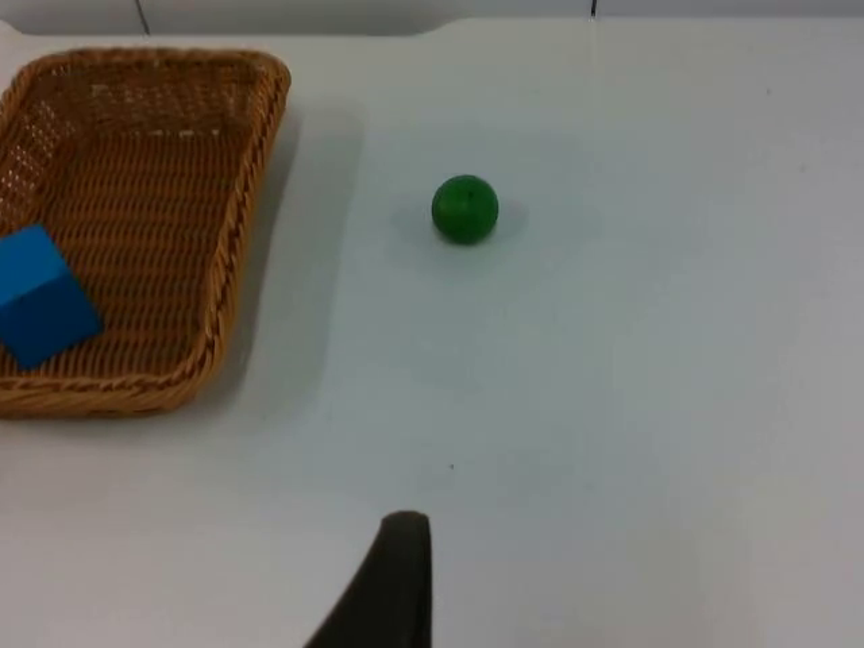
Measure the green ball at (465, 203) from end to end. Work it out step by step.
Physical span ≈ 4.4 cm
Endpoints: (465, 176), (465, 243)
Span in the image = 243 - 176 = 67 px
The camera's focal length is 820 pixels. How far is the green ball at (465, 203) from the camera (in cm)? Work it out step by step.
Distance from the camera = focal length * physical span / span in the image = 820 * 4.4 / 67 = 53.9 cm
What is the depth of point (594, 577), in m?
0.401
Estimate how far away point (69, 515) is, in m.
0.434
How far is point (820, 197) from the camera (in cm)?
55.7
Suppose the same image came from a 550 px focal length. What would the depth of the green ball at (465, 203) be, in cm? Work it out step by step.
Distance from the camera = focal length * physical span / span in the image = 550 * 4.4 / 67 = 36.1 cm
